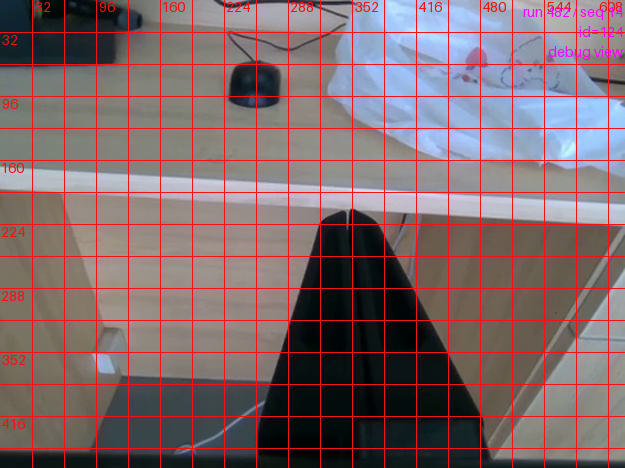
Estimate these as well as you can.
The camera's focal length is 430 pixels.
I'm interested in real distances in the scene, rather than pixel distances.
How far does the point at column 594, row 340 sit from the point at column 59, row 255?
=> 93.4 cm
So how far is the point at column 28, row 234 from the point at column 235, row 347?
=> 57.6 cm
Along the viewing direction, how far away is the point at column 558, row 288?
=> 41.3 cm
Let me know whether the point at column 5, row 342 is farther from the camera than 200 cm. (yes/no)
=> no
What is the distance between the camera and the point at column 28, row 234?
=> 77.5 cm
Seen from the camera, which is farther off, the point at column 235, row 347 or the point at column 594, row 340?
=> the point at column 235, row 347
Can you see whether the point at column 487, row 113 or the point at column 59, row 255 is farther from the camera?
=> the point at column 59, row 255
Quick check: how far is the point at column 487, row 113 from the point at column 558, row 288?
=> 21.7 cm
